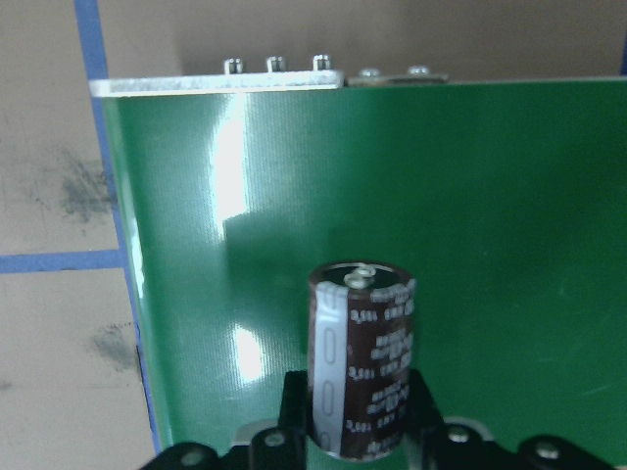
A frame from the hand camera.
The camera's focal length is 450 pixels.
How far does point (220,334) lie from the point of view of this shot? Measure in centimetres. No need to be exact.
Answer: 17 centimetres
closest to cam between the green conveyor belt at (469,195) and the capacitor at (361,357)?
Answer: the capacitor
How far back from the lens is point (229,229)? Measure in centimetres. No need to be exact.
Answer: 16 centimetres
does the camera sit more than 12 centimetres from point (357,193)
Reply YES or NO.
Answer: YES
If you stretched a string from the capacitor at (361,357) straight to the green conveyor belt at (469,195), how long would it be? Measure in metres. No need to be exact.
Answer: 0.07 metres
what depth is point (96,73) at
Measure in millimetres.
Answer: 208 millimetres
